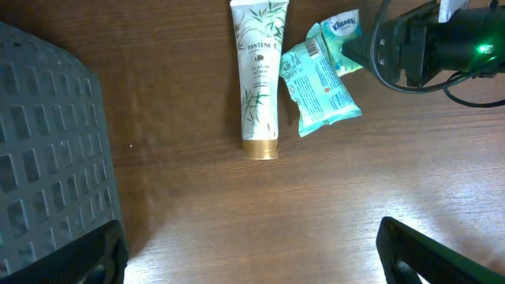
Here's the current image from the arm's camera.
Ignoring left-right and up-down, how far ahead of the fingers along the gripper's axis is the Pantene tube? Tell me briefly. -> 11.6 in more.
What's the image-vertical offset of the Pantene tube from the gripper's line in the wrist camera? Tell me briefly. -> You need 3.0 in up.
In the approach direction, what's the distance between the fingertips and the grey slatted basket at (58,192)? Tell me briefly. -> About 4.9 in.
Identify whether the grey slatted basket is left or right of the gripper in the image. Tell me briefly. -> It's left for the grey slatted basket.
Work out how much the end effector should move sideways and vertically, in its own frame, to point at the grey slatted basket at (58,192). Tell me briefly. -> It's 7.3 in left and 3.0 in down.
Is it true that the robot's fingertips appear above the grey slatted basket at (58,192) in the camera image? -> No.
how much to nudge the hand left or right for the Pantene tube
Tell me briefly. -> 0.3 in right, more or less.
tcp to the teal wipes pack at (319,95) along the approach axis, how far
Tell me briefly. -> Approximately 9.8 in.
